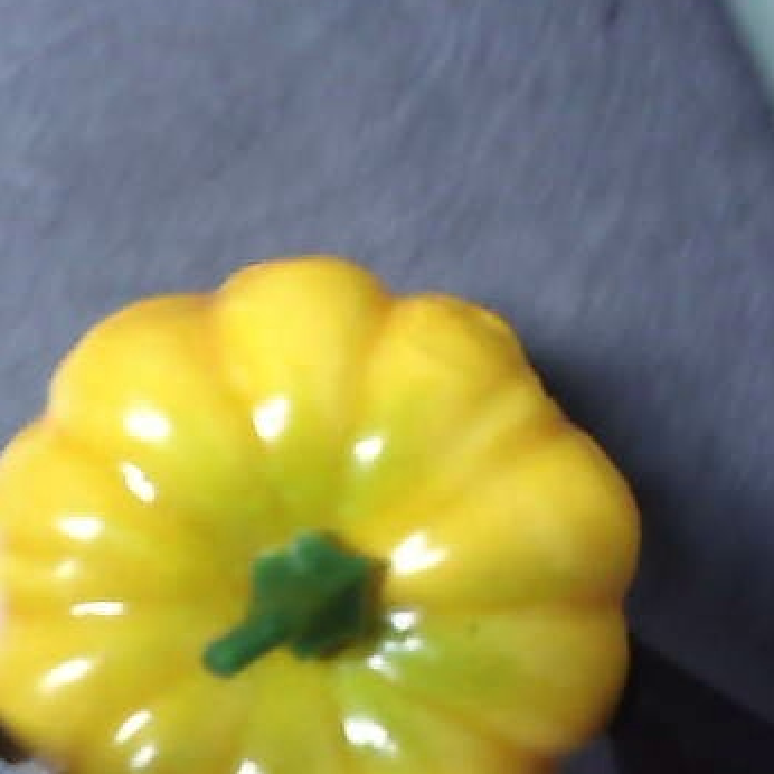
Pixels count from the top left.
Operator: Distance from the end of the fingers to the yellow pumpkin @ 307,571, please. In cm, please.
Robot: 3.4
